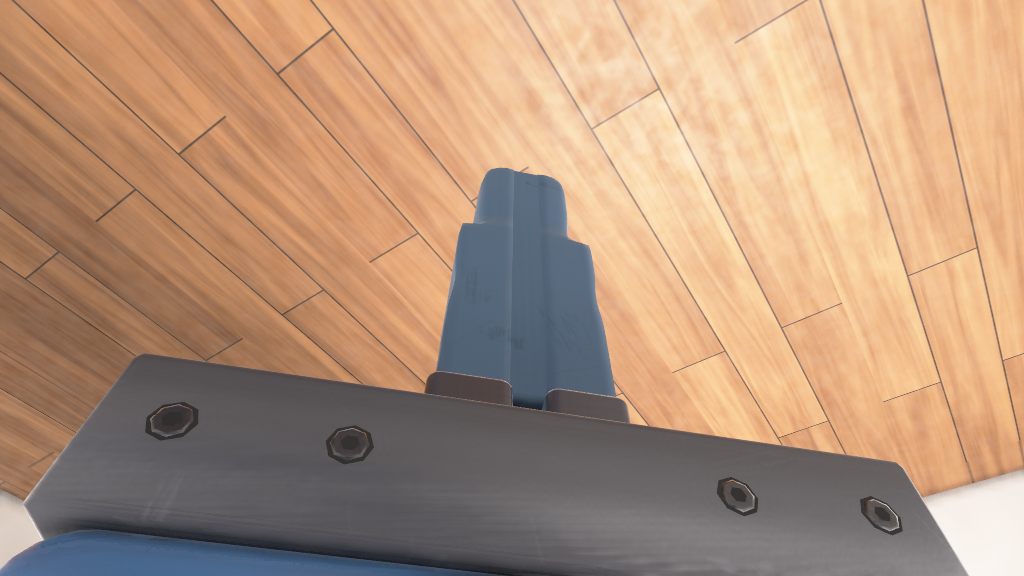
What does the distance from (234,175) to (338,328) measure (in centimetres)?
39.7

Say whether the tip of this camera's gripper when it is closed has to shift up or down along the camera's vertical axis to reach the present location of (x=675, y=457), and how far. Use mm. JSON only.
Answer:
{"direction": "down", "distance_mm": 38}

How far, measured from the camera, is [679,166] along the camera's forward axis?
1049mm

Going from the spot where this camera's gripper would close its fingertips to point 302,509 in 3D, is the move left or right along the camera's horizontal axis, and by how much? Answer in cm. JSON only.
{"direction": "left", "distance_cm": 2.0}

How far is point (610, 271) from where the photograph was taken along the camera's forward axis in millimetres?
1193

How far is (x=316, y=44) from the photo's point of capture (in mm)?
932

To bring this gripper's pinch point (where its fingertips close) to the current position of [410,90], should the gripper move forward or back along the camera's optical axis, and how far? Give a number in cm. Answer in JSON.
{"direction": "forward", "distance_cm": 82.2}

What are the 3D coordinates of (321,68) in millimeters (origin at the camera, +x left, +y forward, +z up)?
(315, 955, 363)

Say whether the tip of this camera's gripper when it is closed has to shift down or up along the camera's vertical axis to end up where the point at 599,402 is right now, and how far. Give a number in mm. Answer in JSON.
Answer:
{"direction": "down", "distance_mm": 35}

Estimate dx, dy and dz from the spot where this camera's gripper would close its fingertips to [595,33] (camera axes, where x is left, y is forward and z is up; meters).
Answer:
(-0.132, 0.762, 0.385)

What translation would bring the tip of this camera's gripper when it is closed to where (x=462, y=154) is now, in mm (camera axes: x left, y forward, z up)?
(90, 890, 223)

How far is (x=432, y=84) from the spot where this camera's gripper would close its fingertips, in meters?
0.89

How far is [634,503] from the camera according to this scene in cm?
6.2

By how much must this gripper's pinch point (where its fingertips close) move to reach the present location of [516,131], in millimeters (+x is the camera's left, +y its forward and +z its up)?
(-7, 862, 257)

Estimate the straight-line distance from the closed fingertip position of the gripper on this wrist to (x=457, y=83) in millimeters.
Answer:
880

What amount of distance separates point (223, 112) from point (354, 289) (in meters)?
0.42

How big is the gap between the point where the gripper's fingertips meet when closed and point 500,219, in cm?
3.1

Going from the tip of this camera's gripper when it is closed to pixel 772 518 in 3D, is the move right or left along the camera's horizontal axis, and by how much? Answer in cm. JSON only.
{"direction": "right", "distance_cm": 2.8}

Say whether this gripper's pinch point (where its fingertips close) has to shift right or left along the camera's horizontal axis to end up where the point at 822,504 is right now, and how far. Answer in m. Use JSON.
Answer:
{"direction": "right", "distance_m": 0.035}

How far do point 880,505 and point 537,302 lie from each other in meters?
0.06
